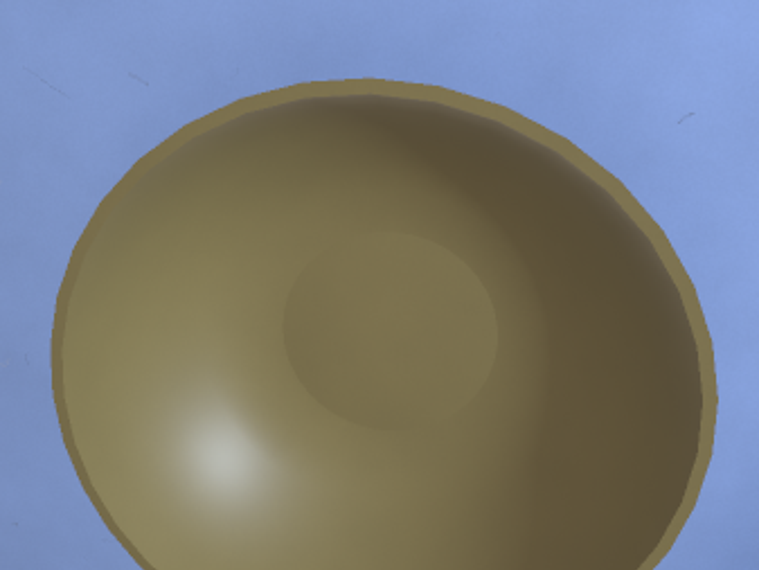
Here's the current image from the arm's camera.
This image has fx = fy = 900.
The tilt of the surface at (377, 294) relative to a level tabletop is 0°.
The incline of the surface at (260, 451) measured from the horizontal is 41°.
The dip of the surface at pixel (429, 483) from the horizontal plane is 37°.
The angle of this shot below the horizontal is 69°.
